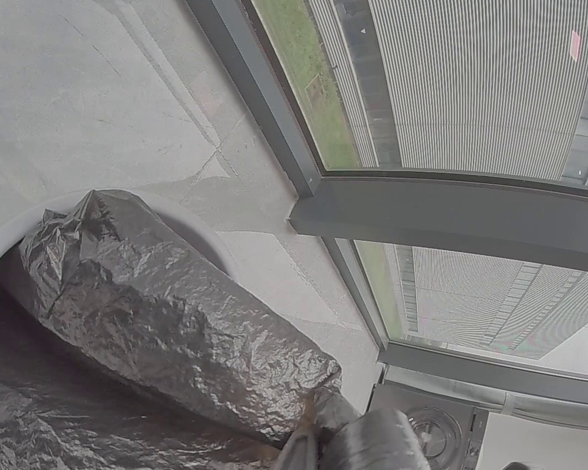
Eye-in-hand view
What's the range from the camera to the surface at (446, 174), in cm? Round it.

roughly 59 centimetres

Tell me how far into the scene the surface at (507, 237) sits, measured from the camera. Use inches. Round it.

roughly 18 inches

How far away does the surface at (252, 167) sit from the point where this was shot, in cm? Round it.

roughly 59 centimetres

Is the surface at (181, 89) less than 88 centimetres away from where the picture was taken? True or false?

true

